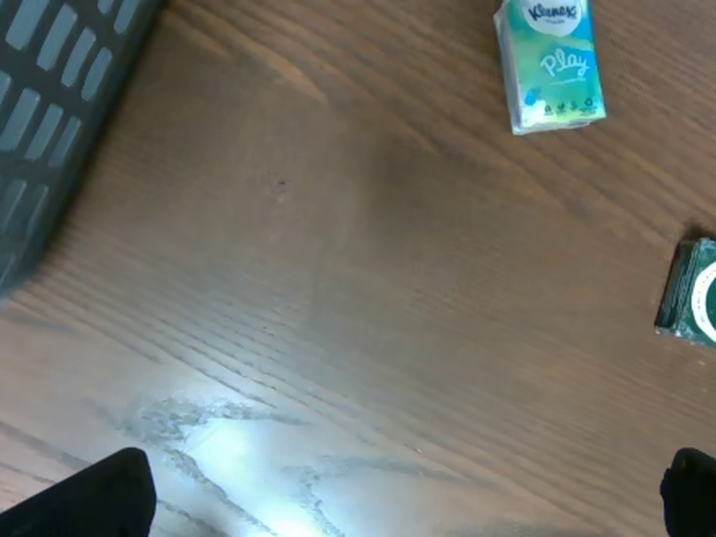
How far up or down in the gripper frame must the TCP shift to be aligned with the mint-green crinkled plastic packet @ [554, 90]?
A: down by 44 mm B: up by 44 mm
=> B
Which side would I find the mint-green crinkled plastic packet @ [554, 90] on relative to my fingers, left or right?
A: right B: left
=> A
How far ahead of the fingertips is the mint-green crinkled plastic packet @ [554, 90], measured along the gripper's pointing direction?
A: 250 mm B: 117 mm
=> A
